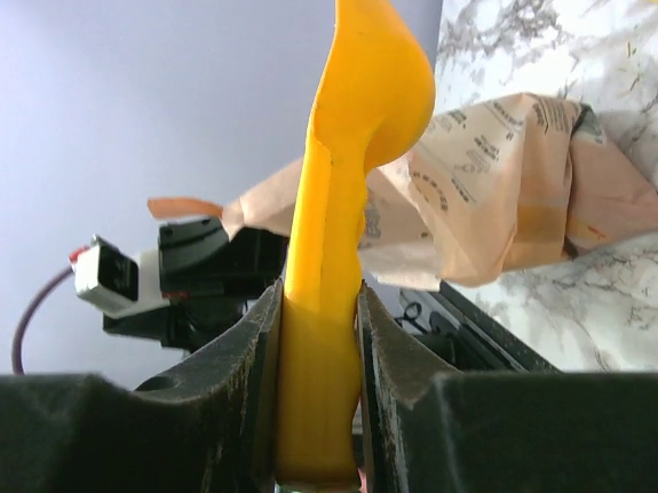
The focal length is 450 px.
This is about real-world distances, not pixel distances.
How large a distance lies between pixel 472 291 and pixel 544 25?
293mm

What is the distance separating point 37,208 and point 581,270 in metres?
0.813

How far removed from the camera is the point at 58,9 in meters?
0.712

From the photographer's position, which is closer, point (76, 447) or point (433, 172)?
point (76, 447)

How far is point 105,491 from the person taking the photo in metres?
0.041

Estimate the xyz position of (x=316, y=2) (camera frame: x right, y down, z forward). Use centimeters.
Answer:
(-2.1, -41.0, 74.5)

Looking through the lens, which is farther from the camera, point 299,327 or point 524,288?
point 524,288

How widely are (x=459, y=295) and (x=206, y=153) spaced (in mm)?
482

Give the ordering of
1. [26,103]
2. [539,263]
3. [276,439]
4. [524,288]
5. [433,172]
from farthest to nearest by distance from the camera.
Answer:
[26,103] > [524,288] > [539,263] > [433,172] > [276,439]

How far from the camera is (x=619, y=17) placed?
1.029 feet

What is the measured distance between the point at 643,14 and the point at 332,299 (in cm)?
31.6

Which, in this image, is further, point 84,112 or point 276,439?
point 84,112

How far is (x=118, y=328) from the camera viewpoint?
404mm

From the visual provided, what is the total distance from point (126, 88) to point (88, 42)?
3.50 inches

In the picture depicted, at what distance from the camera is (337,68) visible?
16.0 centimetres

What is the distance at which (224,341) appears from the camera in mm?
100

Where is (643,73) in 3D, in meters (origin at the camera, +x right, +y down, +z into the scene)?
(0.209, -0.115, 0.287)

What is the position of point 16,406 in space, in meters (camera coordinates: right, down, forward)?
(-0.023, 0.012, 0.034)

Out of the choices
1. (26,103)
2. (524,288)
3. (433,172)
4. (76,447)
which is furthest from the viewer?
(26,103)

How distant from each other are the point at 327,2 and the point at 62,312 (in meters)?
0.701

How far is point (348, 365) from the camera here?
0.392 feet

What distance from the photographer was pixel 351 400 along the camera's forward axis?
0.115 metres

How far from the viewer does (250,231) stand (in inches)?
14.44
